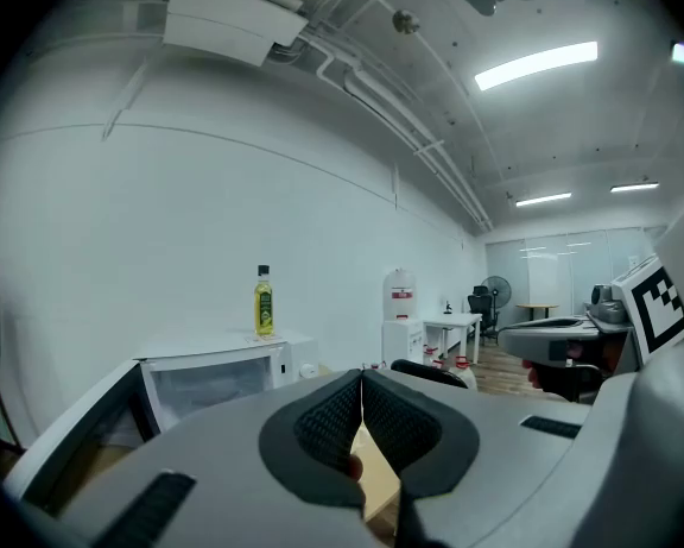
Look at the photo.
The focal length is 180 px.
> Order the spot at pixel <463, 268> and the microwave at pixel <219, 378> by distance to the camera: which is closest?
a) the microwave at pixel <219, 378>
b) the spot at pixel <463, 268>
a) the microwave at pixel <219, 378>
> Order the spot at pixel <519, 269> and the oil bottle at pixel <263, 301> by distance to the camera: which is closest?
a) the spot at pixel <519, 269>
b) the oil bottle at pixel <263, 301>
b) the oil bottle at pixel <263, 301>
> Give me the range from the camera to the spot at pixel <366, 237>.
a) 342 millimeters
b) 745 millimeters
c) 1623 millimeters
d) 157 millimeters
c) 1623 millimeters
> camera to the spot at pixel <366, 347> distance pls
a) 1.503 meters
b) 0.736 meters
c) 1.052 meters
a) 1.503 meters
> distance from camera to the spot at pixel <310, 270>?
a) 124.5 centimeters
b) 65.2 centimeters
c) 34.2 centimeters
a) 124.5 centimeters
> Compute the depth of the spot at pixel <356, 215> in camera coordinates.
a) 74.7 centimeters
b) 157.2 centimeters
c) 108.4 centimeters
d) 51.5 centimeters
b) 157.2 centimeters
